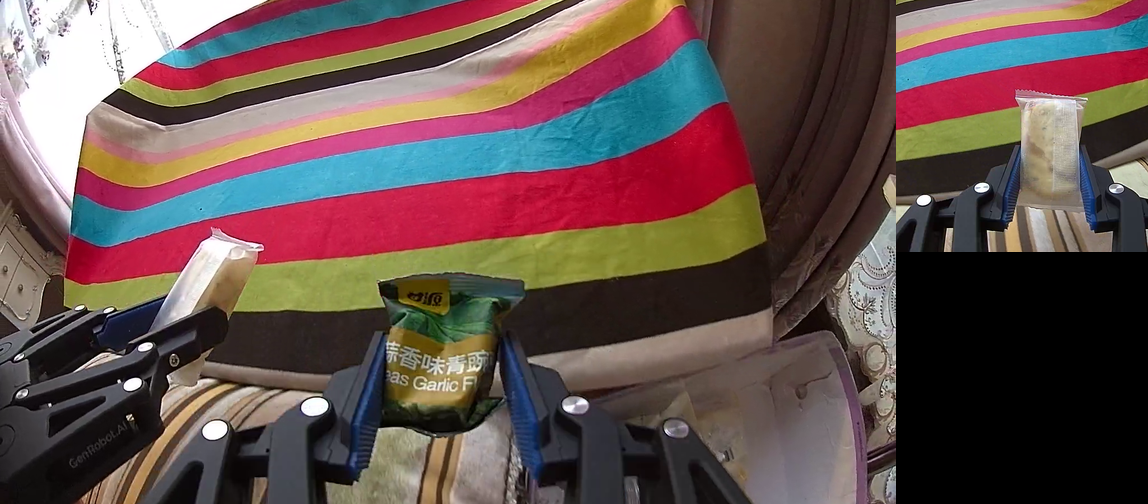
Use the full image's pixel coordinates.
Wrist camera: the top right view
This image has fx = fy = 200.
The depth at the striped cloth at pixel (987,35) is 30.8 cm.
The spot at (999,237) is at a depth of 13.6 cm.
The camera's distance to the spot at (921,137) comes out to 21.9 cm.
